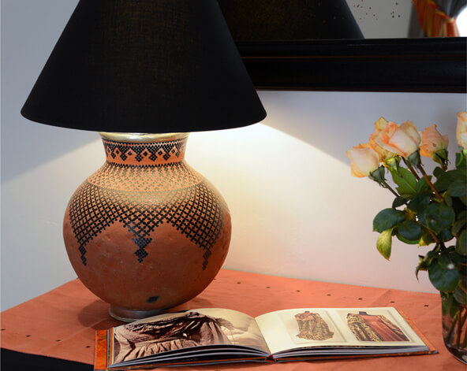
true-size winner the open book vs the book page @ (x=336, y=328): the open book
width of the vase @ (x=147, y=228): 31 cm
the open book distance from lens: 143 cm
